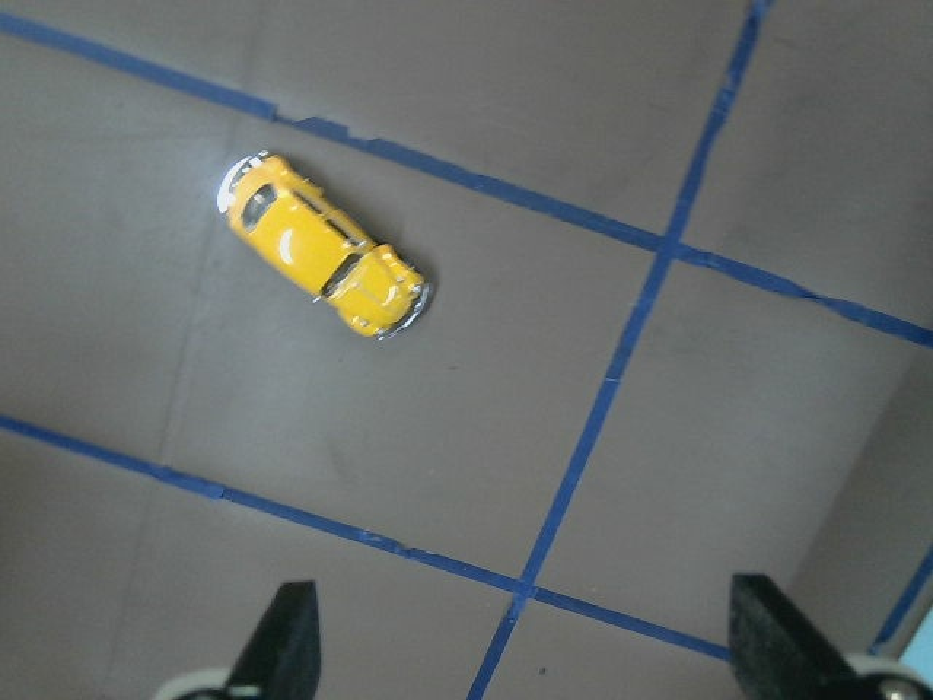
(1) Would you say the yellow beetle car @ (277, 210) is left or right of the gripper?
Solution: In this image, the yellow beetle car @ (277, 210) sits on the gripper's left.
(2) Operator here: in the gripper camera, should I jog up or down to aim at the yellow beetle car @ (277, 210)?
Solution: To aim directly at the yellow beetle car @ (277, 210), the end effector must shift, in its own camera frame, up.
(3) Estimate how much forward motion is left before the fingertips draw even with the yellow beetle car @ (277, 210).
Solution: Moving straight along its axis, the tool tip reaches the level of the yellow beetle car @ (277, 210) after 21 centimetres.
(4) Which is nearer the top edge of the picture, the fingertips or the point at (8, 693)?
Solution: The fingertips are nearer the top of the picture than the point at (8, 693).
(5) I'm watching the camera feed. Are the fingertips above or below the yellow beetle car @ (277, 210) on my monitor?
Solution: The fingertips appear below the yellow beetle car @ (277, 210) in the picture.
